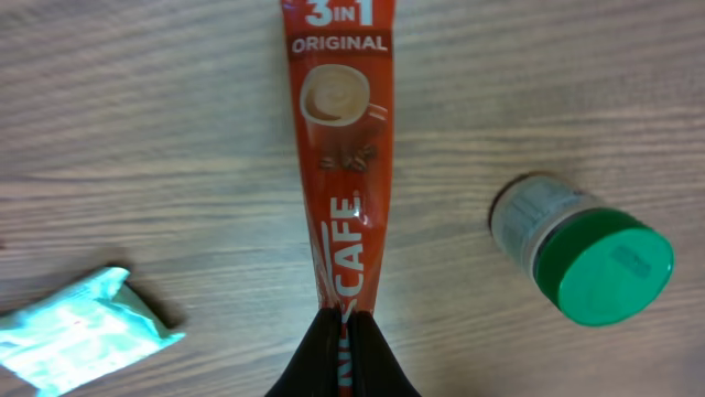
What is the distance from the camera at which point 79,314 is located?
233 millimetres

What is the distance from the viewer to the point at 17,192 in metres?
0.221

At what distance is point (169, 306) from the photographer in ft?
0.880

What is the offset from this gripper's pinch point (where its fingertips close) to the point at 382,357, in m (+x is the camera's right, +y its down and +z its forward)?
(0.006, -0.005, -0.028)

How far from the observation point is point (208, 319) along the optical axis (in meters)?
0.277

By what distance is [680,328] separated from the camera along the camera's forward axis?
339mm

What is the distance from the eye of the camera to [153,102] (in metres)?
0.208

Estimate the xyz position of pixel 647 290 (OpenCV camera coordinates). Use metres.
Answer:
(0.168, 0.053, 0.200)

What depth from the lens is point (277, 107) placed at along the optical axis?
21.7 centimetres

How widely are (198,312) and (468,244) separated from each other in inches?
8.42

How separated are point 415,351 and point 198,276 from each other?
7.64 inches

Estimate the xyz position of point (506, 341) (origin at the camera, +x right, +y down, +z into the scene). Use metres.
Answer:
(0.142, 0.131, 0.322)

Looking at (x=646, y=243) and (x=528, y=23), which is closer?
(x=646, y=243)

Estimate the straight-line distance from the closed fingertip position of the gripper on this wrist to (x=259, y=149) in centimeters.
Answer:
15.8

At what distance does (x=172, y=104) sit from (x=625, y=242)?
0.260 metres

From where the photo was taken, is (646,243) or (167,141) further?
(167,141)

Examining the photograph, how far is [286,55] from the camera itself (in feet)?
0.675

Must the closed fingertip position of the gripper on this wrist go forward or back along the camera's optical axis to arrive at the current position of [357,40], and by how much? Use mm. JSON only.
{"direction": "forward", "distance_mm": 96}

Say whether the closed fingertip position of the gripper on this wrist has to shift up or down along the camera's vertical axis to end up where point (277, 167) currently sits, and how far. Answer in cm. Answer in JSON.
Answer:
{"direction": "up", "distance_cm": 5.4}

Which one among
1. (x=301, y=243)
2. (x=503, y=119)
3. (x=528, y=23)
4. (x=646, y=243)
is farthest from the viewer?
(x=301, y=243)

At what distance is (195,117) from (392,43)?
0.406ft

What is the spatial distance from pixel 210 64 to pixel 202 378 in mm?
255

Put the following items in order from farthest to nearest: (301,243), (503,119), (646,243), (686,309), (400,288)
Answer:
(686,309) > (400,288) > (301,243) > (503,119) > (646,243)

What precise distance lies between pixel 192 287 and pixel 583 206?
265 mm

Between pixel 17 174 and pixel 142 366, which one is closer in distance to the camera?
pixel 17 174

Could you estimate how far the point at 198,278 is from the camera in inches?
10.27

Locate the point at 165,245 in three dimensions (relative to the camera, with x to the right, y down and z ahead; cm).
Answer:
(-12.8, 3.3, 24.7)
